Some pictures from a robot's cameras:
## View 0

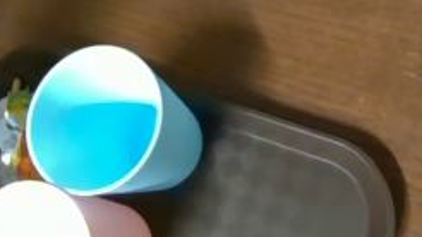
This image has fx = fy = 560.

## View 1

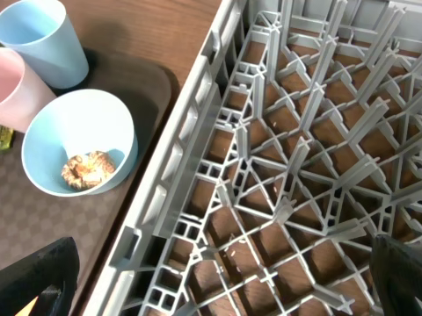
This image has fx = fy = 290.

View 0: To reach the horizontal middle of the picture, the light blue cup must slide right.
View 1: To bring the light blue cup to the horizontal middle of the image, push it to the right.
